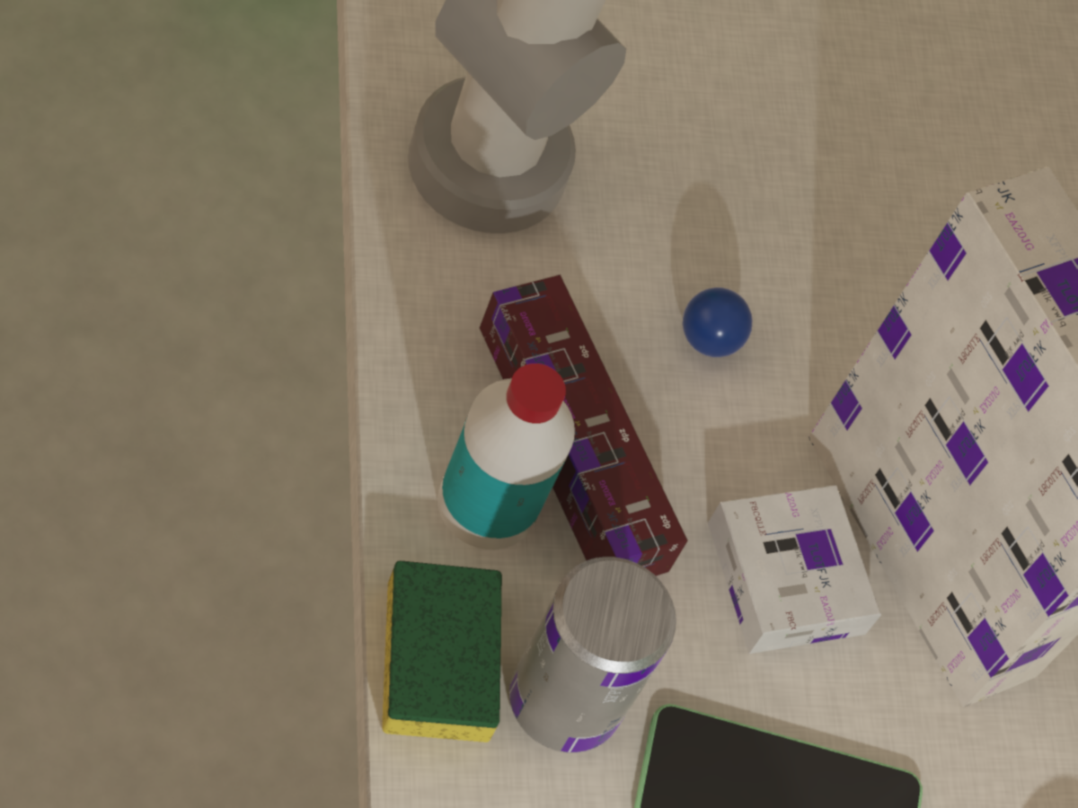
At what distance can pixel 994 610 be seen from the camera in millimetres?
1394

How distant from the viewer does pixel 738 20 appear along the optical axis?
5.497ft

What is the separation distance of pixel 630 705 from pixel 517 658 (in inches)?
3.44

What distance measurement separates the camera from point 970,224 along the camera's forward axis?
1.301 m

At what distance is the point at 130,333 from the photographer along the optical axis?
2.338 m

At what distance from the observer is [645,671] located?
1.299 m

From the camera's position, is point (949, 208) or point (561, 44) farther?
point (949, 208)

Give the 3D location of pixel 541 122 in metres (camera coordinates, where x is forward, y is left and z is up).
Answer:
(1.449, -0.001, 0.163)

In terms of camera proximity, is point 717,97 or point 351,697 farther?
point 351,697

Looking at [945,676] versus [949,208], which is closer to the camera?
[945,676]

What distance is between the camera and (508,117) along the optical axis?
58.09 inches

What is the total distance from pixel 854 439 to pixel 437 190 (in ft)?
0.968

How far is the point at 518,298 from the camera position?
58.15 inches

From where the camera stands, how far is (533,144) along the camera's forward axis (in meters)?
1.506

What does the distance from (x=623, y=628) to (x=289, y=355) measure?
111.4 cm

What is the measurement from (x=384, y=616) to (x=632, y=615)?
6.74 inches

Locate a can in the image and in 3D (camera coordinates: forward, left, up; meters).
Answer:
(592, 654), at (1.287, -0.027, -0.129)

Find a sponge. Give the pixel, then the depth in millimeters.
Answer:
(443, 652), 1373 millimeters

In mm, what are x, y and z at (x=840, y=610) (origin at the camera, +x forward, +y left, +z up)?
(1438, -173, -118)
